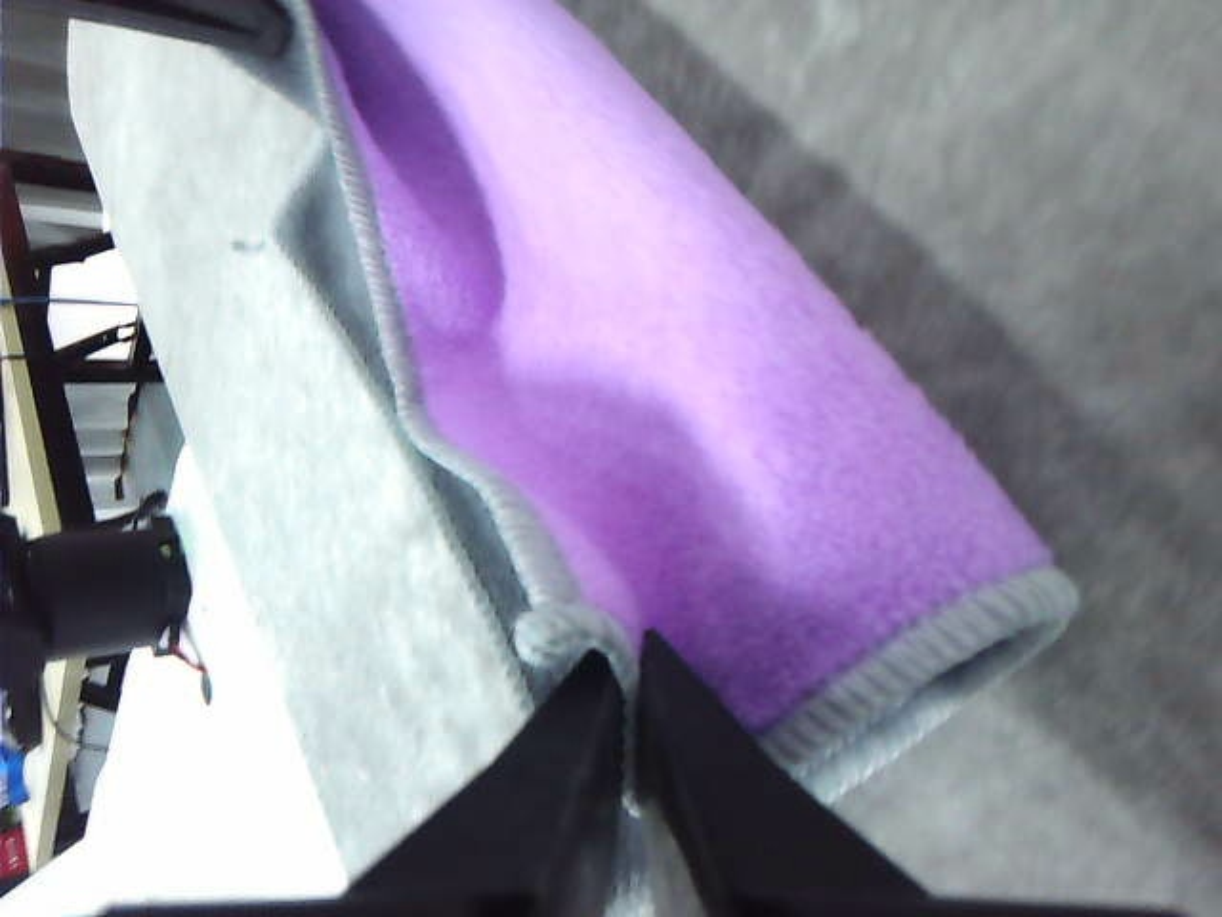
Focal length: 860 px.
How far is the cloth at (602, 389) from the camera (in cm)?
14.8
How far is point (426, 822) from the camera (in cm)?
7.7
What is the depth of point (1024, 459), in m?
0.12
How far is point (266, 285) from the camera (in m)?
0.33
